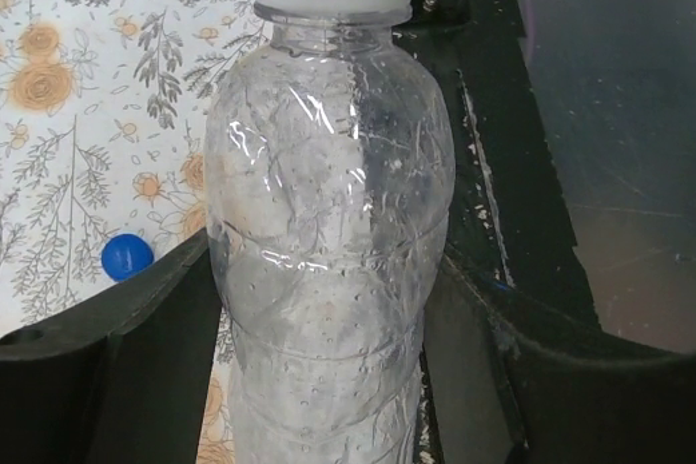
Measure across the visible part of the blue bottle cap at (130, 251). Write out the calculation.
Physical size ≈ 2.9 cm
Opposite edges: (103, 267), (146, 243)
Size in the image = √((146 − 103)² + (267 − 243)²) = 49 px
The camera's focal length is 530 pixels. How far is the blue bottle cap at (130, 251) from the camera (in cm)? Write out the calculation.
Distance from the camera = focal length × physical size ÷ size in the image = 530 × 2.9 ÷ 49 = 31.4 cm
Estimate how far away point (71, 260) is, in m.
0.34
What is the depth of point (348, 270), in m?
0.10
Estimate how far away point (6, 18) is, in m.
0.41
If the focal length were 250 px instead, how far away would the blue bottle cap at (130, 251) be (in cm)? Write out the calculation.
Distance from the camera = focal length × physical size ÷ size in the image = 250 × 2.9 ÷ 49 = 14.8 cm
